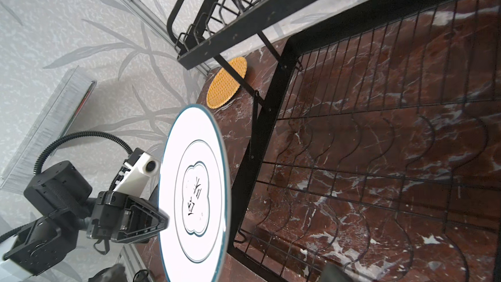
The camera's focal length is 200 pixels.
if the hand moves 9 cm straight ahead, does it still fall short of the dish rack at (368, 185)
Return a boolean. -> true
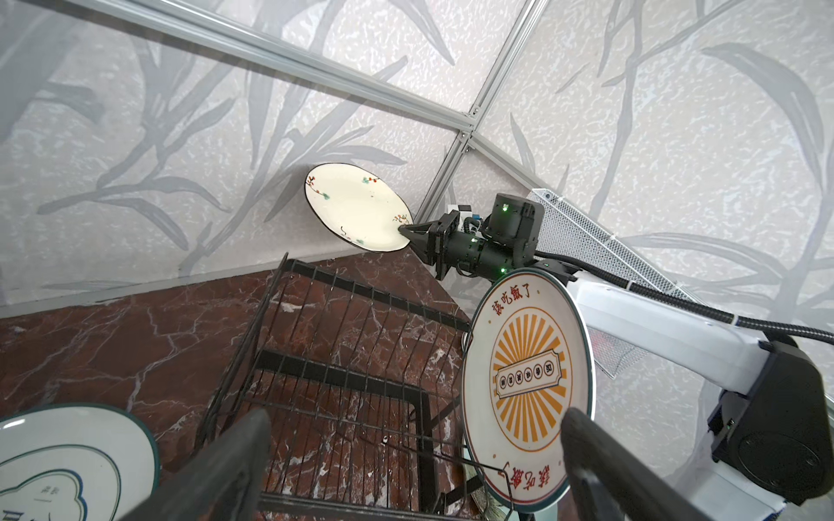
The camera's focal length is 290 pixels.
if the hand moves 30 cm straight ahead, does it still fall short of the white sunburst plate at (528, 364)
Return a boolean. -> false
